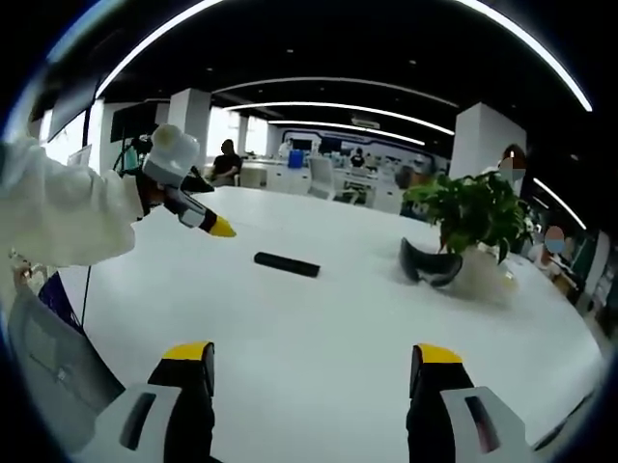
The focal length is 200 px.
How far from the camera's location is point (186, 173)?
0.22 metres

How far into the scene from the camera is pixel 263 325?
28.7cm

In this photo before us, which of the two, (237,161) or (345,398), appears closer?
(345,398)

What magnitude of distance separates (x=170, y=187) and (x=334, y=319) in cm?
31.8

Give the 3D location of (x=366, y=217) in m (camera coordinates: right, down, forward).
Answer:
(0.258, -0.145, 0.907)

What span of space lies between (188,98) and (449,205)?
188.54 inches

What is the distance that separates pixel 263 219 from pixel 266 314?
47.4 centimetres

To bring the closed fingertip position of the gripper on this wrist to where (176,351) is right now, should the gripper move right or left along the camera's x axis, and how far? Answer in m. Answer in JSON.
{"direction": "left", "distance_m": 0.078}

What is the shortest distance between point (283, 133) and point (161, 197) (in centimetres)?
587.8

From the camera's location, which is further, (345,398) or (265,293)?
(265,293)

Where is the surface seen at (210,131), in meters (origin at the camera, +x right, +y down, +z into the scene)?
(-2.591, -3.038, 4.158)

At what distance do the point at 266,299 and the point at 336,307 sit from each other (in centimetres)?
12.4

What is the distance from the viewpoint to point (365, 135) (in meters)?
4.79

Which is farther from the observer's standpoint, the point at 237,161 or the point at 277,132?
the point at 277,132

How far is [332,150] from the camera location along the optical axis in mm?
5015

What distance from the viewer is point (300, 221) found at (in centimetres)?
74.3

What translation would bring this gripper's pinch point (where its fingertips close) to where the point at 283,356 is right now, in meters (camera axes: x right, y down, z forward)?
(-0.047, 0.086, 0.113)

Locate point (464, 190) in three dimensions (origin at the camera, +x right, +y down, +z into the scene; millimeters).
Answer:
(364, -139, 365)

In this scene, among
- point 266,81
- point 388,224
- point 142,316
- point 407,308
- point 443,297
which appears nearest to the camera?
point 142,316

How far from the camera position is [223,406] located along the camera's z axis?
15.9 centimetres

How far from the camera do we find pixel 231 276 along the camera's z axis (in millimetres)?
387

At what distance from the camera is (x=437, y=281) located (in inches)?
16.47

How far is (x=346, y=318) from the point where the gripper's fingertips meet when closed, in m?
0.21

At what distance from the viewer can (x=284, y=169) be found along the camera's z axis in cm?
309.7

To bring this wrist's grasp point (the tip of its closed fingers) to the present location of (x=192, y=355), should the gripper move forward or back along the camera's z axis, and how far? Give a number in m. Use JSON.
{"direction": "back", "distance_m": 0.051}

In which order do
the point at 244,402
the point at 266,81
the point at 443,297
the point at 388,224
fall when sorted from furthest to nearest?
the point at 266,81, the point at 388,224, the point at 443,297, the point at 244,402

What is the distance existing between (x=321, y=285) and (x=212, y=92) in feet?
17.09
